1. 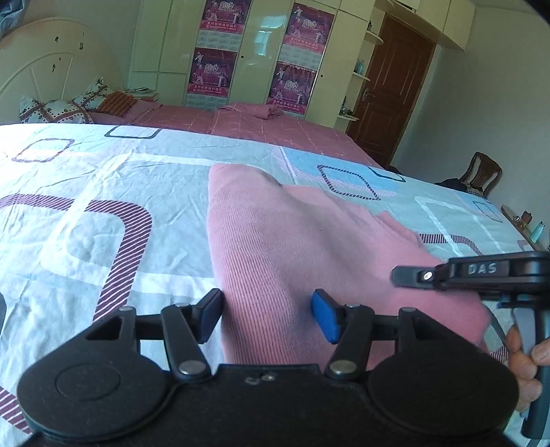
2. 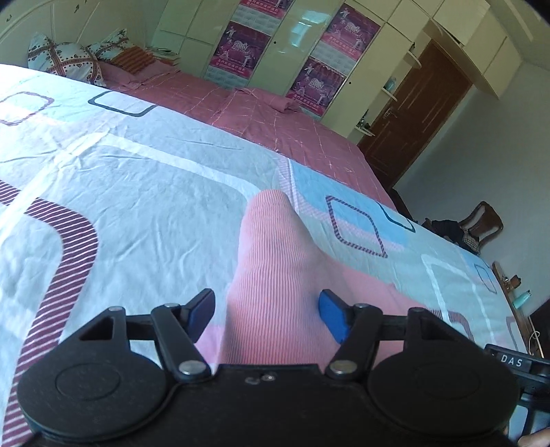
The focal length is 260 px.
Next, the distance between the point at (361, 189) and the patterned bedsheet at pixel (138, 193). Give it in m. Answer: 1.06 metres.
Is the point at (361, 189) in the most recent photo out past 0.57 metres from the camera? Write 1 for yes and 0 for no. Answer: 1
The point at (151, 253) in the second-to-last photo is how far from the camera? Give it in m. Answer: 0.22 metres.
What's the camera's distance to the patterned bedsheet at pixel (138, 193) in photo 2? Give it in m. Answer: 0.23 metres.
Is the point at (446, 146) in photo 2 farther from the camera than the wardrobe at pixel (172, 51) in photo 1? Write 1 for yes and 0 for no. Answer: 1
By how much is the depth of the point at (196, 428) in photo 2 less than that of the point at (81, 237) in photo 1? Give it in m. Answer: 0.16 metres.
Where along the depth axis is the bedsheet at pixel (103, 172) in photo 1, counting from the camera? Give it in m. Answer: 0.30 metres.
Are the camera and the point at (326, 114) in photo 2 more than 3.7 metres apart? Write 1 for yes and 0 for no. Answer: 0
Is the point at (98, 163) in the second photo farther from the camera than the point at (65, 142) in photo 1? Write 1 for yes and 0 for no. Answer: 0
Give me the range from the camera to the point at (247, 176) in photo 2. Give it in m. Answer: 0.33 metres.
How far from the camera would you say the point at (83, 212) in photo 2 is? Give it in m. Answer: 0.18 metres.
